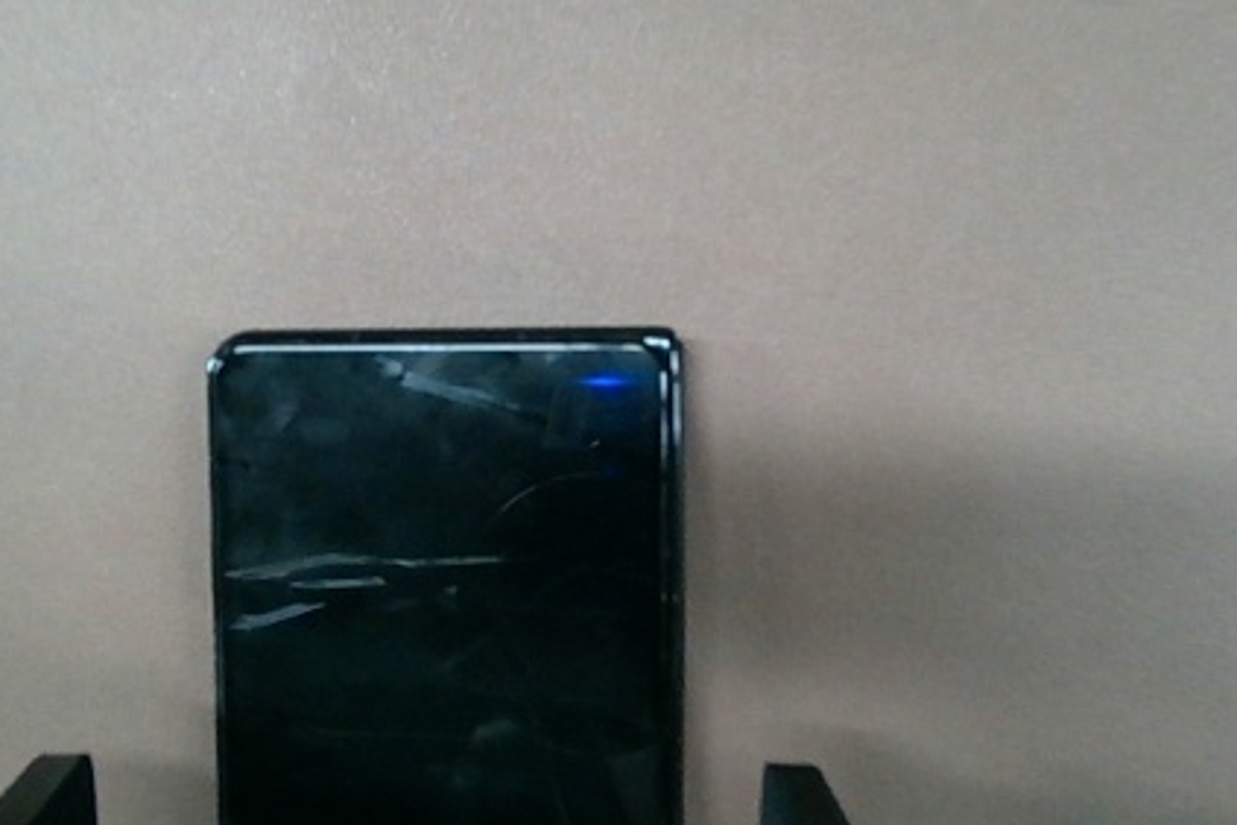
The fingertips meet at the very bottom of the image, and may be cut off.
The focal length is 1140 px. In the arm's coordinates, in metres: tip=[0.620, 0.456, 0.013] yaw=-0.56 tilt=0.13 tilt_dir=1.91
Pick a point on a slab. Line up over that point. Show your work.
Slab: pixel (448, 697)
Spot straight below the gripper: (447, 768)
Offset right in the picture: about 0.000 m
Offset up in the picture: about 0.011 m
Picture right, in the arm's axes = (cos(yaw), sin(yaw)) = (cos(-0.56), sin(-0.56)) = (0.847, -0.531)
Picture up, in the arm's axes = (-sin(yaw), cos(yaw)) = (0.531, 0.847)
Move = offset right * picture right + offset up * picture up = 0.000 * (0.847, -0.531) + 0.011 * (0.531, 0.847) = (0.006, 0.009) m
Goal = tip + move = (0.620, 0.456) + (0.006, 0.009) = (0.626, 0.465) m
Length of the move = sqrt(0.006^2 + 0.009^2) = 0.011 m
Lined up to begin with (within 0.02 m)? 0.011 < 0.02, so yes
